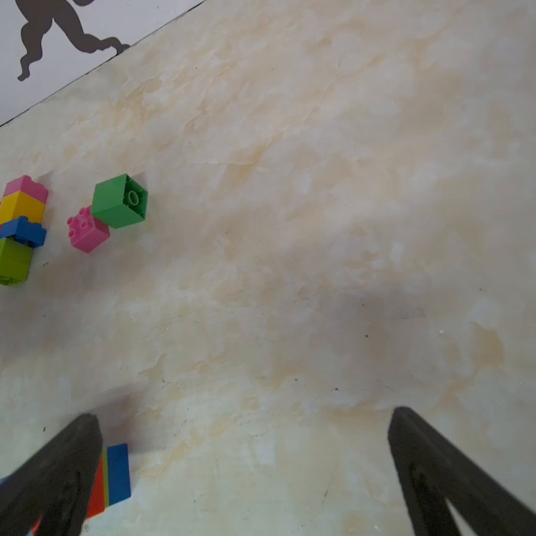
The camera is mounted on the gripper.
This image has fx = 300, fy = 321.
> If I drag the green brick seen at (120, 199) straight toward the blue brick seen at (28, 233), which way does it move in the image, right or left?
left
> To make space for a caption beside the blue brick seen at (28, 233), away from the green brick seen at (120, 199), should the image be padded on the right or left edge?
left
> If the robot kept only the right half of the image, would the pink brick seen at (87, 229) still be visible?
no
